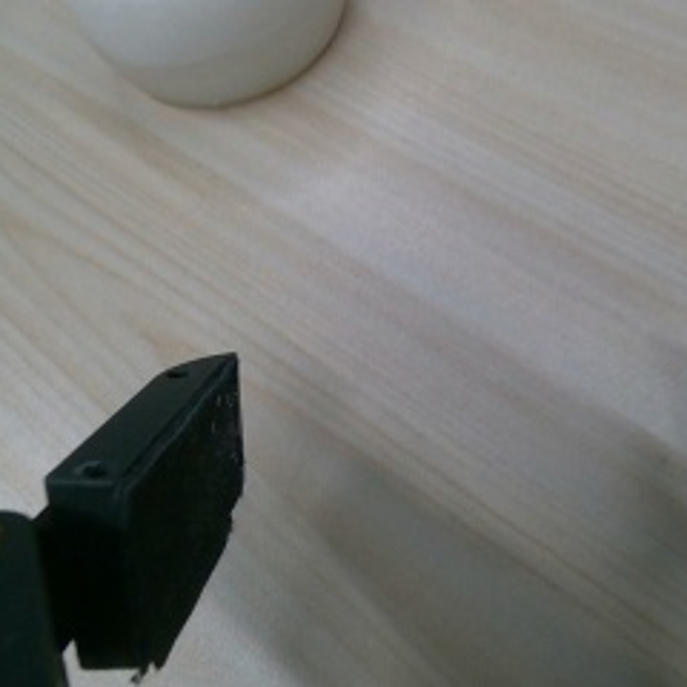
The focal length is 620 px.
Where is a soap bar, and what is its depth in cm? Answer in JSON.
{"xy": [210, 44], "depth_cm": 13.1}
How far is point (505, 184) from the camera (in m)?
0.137
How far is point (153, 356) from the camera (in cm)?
13.2
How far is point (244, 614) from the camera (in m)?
0.113
